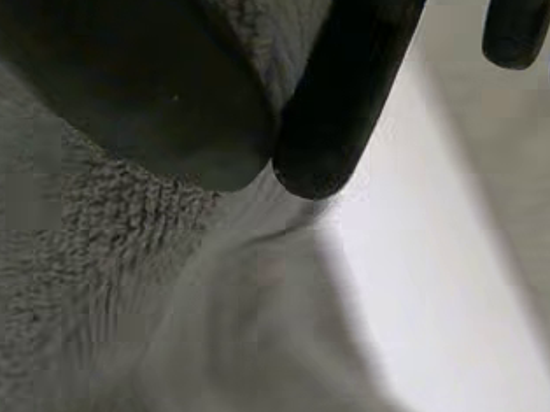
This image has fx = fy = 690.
Looking at this photo, what's the depth of pixel 508,272? Round it. Reply in plain English.
The camera sees pixel 508,272 at a depth of 0.68 meters.

I need to know which of pixel 419,284 and pixel 442,183 is farther from the camera. Reply in plain English.
Between pixel 419,284 and pixel 442,183, the more distant from the lens is pixel 442,183.

I'd like to know which is nearer the camera: pixel 459,304 or pixel 519,255. Reply in plain English.
Of pixel 459,304 and pixel 519,255, the one in front from the camera's view is pixel 459,304.

distance from camera to pixel 428,402? Round it. Reply in plain English.
Measured from the camera, pixel 428,402 is 0.49 meters away.

